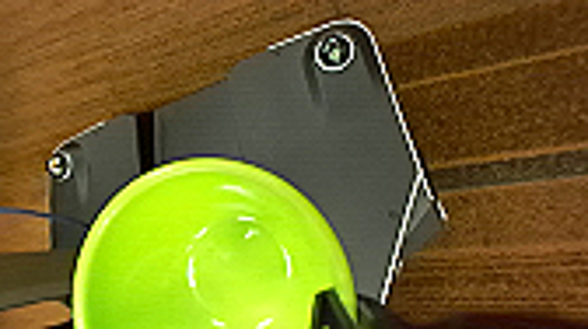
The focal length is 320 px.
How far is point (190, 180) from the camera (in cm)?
16.1
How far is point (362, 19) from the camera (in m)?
0.70
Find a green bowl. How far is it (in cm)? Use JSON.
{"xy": [215, 250], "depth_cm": 16.7}
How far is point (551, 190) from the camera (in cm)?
57.4
